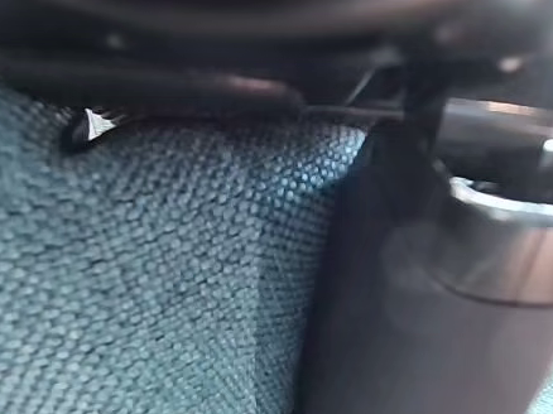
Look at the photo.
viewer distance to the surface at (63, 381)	6.2 cm.
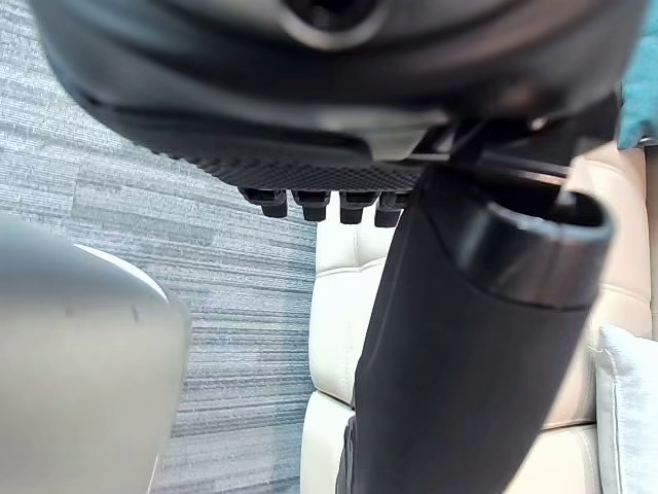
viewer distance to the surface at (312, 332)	54.5 cm.
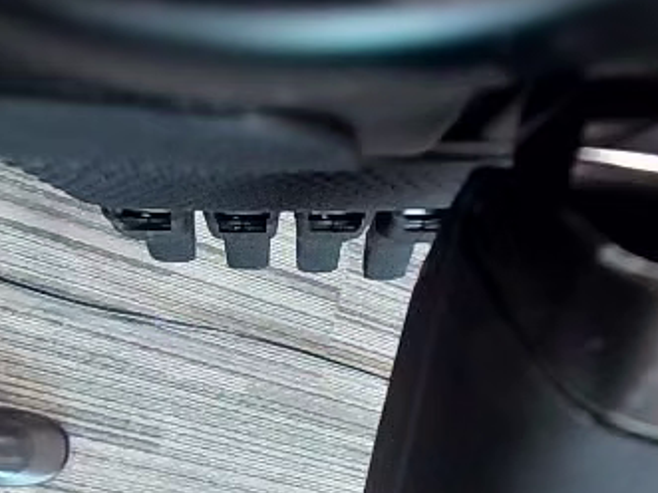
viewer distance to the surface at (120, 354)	55.5 cm.
